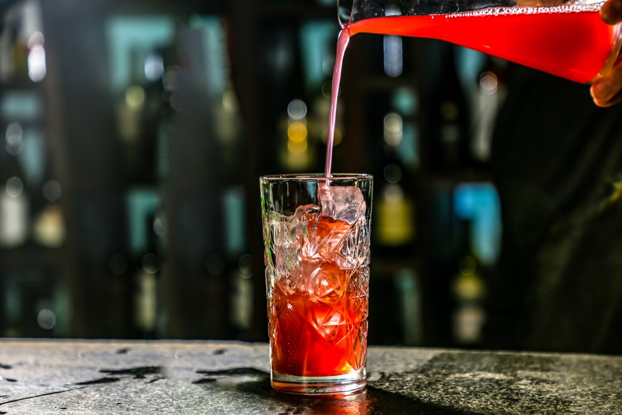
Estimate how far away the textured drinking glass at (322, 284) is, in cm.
83.0
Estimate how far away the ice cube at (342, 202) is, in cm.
82.5
